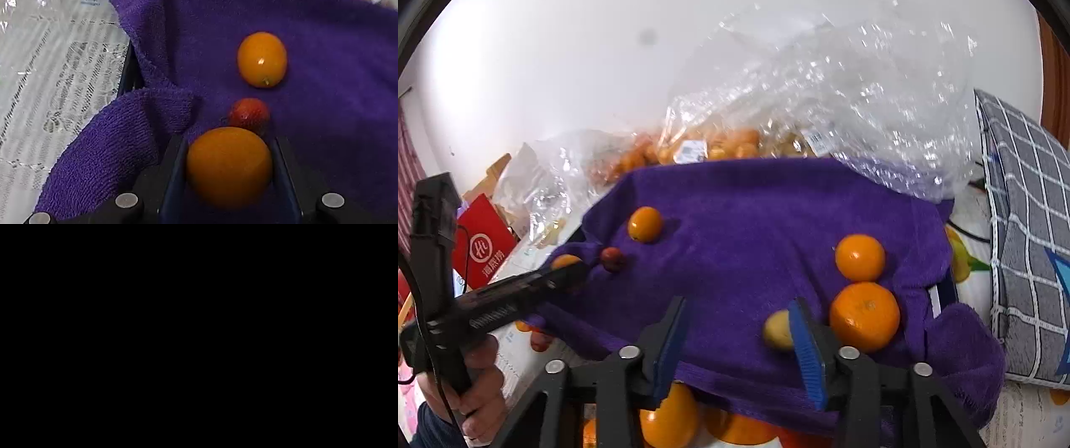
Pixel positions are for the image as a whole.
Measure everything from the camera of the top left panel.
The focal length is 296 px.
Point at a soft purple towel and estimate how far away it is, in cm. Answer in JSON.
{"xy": [339, 44], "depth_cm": 25.3}
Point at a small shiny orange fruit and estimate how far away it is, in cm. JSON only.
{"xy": [262, 59], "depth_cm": 17.7}
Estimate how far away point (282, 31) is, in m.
0.244
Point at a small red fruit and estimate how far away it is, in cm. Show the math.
Location: (249, 112)
Endpoints: (231, 109), (269, 119)
Apparent span = √((269 - 231)² + (119 - 109)²) = 39 px
True span ≈ 2.1 cm
Depth = focal length × true span / apparent span = 296 × 2.1 / 39 = 15.9 cm
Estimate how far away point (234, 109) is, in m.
0.152
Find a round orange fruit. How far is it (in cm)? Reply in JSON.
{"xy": [229, 167], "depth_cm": 9.9}
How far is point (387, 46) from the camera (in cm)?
26.9
